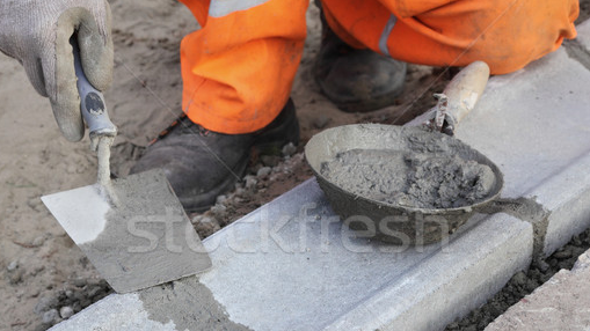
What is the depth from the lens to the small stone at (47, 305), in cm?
235.4
